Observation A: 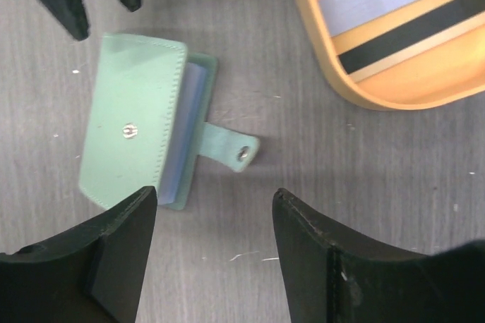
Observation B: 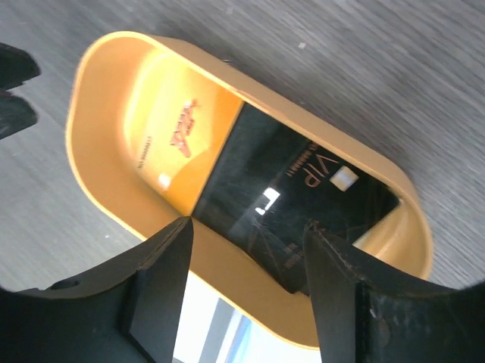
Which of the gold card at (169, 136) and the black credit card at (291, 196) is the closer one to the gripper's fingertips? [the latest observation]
The black credit card.

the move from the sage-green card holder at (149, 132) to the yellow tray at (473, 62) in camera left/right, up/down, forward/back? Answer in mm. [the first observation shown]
176 mm right, 38 mm up, 4 mm back.

